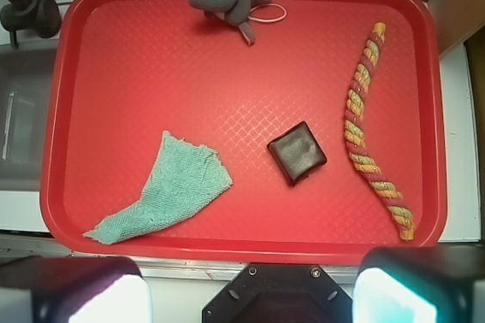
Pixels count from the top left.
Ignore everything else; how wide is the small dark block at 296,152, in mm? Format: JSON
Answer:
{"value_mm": 42}
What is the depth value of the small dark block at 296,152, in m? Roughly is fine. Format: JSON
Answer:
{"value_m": 0.26}
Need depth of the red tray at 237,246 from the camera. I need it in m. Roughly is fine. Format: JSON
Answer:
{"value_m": 0.27}
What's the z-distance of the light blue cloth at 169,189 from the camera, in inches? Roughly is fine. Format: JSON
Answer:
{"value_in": 11}
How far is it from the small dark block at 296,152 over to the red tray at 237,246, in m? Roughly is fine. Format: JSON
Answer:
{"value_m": 0.11}
